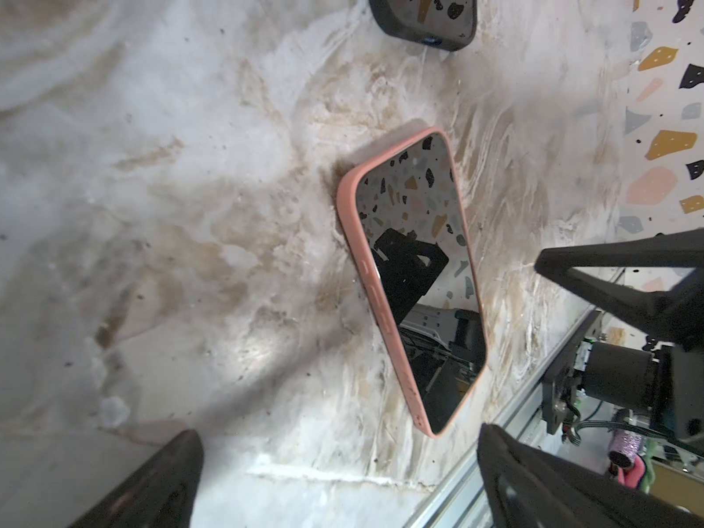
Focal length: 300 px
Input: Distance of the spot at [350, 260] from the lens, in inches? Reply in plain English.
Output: The z-distance from the camera to the spot at [350, 260] is 5.2 in.
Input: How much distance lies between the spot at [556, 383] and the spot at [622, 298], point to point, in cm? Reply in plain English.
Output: The spot at [556, 383] and the spot at [622, 298] sit about 19.2 cm from each other.
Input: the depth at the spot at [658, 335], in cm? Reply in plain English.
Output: Seen from the camera, the spot at [658, 335] lies at a depth of 16.3 cm.
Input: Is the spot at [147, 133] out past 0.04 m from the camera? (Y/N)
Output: Y
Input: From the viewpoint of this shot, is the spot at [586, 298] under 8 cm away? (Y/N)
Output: N
